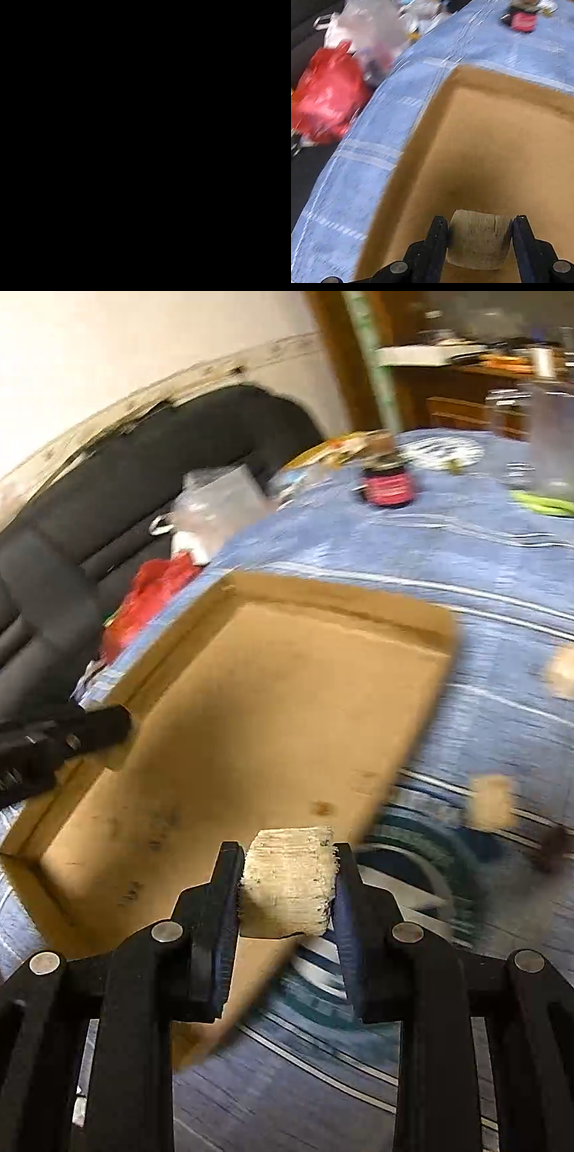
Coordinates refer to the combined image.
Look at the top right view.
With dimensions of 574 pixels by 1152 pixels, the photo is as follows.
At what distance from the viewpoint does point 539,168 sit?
217mm

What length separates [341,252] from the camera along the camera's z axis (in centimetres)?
17.5

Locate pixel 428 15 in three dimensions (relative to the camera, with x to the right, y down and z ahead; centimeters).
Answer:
(-3.7, -51.1, 85.7)

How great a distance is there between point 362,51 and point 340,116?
0.706 feet

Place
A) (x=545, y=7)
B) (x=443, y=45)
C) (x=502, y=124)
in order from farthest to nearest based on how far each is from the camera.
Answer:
(x=545, y=7), (x=443, y=45), (x=502, y=124)

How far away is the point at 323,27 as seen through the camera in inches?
29.99

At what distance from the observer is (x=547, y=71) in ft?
0.916

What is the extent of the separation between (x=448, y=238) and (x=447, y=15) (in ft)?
3.257

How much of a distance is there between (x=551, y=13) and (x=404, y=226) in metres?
0.518

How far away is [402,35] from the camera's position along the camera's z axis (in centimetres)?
71.5

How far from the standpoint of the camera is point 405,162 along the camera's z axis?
19.1 centimetres

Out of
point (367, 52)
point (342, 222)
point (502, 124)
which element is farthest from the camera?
point (367, 52)

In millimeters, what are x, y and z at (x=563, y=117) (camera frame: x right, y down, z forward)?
(156, -31, 249)

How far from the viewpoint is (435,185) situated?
0.214 meters

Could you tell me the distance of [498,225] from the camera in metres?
0.108

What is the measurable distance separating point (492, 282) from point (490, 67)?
250 millimetres

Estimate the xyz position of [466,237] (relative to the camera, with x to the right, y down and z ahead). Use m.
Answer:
(0.016, 0.048, 0.111)

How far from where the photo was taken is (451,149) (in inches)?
9.31

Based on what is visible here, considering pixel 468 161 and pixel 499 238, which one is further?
pixel 468 161

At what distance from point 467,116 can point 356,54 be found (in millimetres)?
543

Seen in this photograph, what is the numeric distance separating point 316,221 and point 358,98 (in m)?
0.464

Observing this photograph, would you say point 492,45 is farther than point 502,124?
Yes
